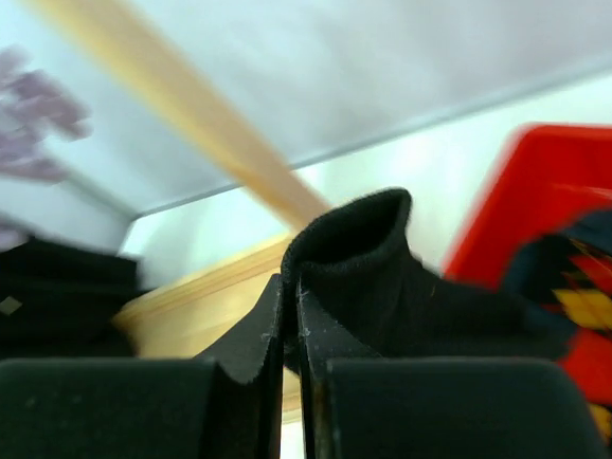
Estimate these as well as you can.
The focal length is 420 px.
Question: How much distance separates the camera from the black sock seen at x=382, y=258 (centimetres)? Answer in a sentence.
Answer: Its depth is about 15.6cm.

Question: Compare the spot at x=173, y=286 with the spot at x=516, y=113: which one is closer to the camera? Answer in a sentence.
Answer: The spot at x=516, y=113 is closer to the camera.

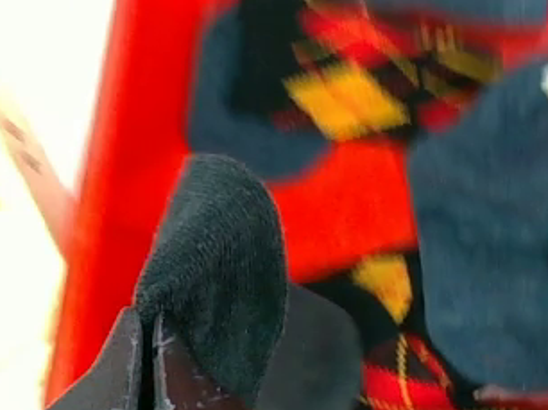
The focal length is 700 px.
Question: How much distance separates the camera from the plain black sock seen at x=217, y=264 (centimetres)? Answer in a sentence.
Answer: Its depth is about 14.8cm.

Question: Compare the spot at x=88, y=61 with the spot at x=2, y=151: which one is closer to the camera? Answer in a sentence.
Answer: The spot at x=2, y=151 is closer to the camera.

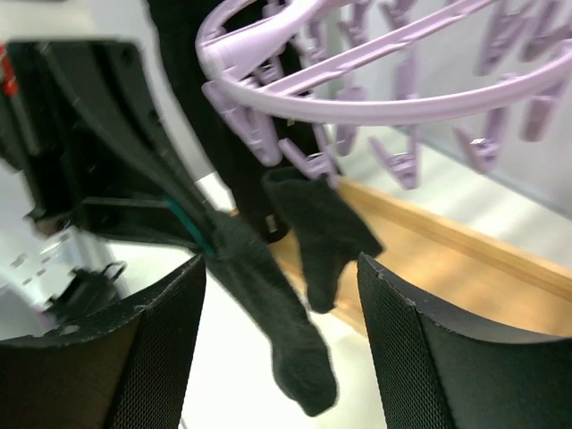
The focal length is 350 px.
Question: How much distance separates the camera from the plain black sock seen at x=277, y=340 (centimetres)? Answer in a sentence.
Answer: Its depth is about 21.1cm.

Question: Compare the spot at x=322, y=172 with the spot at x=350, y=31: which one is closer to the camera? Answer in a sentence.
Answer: The spot at x=322, y=172 is closer to the camera.

